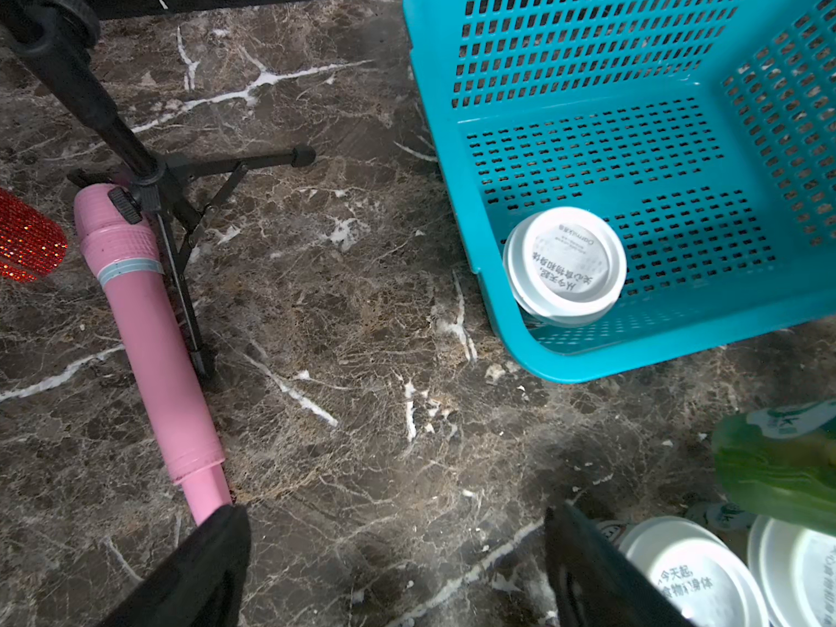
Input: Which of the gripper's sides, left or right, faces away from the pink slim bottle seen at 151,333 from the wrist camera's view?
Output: right
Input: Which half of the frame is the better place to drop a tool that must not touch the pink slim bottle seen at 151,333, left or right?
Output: right
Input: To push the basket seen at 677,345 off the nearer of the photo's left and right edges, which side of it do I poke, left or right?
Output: left
